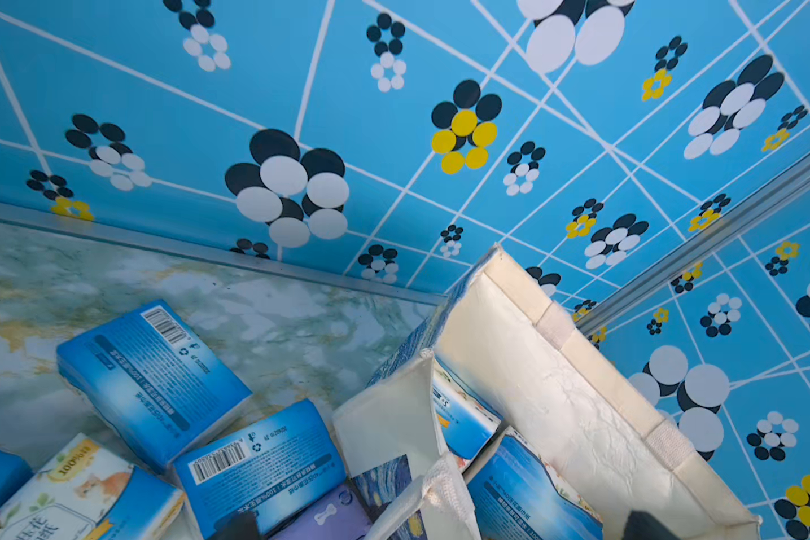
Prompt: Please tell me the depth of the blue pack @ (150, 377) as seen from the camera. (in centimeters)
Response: 34.3 centimeters

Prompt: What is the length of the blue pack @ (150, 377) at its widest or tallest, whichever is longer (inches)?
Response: 5.4 inches

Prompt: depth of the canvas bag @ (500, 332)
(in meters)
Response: 0.393 meters

